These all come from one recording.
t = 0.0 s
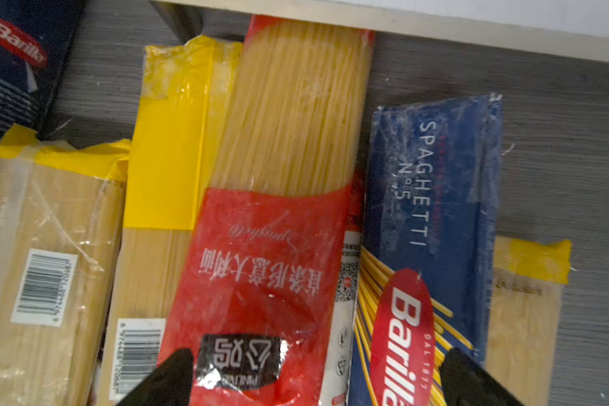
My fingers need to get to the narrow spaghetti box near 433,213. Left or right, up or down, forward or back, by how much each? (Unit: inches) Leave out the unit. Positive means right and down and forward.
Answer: [3, -1, 3]
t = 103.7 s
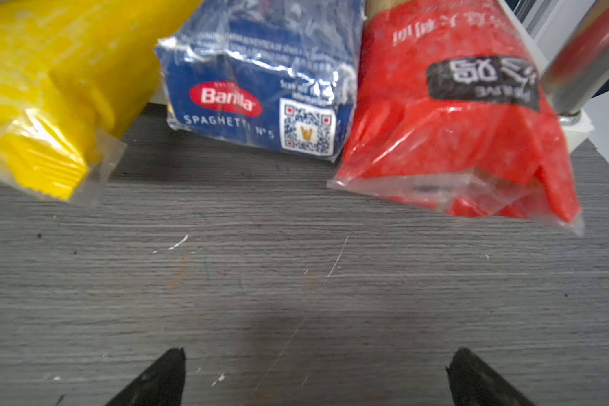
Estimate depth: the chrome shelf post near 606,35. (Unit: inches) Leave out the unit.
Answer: 5
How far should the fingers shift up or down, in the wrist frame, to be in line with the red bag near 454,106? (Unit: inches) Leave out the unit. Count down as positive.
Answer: -3
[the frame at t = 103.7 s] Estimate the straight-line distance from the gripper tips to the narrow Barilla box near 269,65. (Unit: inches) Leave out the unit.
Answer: 4
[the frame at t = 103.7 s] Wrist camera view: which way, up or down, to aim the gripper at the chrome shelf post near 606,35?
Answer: up
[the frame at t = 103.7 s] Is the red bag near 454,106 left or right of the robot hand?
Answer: right
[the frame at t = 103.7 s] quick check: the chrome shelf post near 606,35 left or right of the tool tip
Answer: right
